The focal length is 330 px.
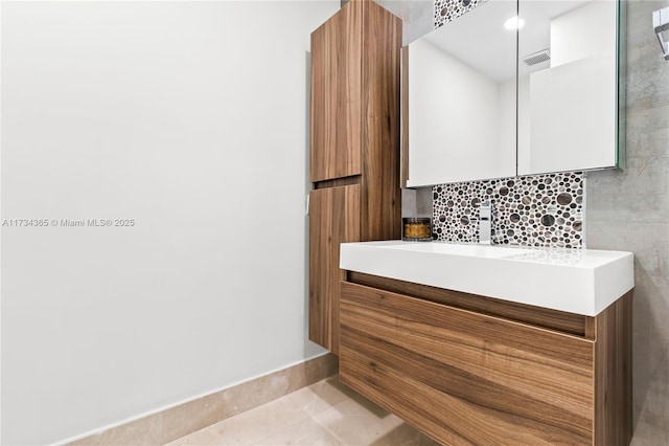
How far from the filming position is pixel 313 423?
137cm

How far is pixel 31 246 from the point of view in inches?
41.1

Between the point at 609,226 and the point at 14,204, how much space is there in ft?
6.01

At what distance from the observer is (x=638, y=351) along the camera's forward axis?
0.96 metres

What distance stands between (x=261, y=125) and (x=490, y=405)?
1341mm

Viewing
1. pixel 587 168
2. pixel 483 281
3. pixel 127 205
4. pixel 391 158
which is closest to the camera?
pixel 483 281

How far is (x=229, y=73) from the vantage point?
1418 millimetres

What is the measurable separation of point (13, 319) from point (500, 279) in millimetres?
1413

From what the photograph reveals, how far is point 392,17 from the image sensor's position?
1.49 m

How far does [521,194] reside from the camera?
1.20 meters

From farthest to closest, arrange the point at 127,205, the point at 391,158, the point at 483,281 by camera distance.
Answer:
the point at 391,158 → the point at 127,205 → the point at 483,281

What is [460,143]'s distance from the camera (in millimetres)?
1312

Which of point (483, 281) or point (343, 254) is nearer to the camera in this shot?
point (483, 281)

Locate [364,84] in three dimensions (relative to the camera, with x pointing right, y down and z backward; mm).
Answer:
(123, -573, -1359)

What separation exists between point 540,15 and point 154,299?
5.57 feet

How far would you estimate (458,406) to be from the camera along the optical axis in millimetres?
851

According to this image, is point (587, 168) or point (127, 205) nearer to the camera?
point (587, 168)

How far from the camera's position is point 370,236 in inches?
54.3

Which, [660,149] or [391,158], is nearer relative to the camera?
[660,149]

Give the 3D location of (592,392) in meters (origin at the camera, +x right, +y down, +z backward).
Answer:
(0.50, 0.33, -0.64)

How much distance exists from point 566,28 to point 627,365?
3.37ft

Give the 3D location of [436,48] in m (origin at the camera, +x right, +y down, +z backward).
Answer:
(0.43, -0.73, -1.38)

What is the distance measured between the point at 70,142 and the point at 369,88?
110 centimetres
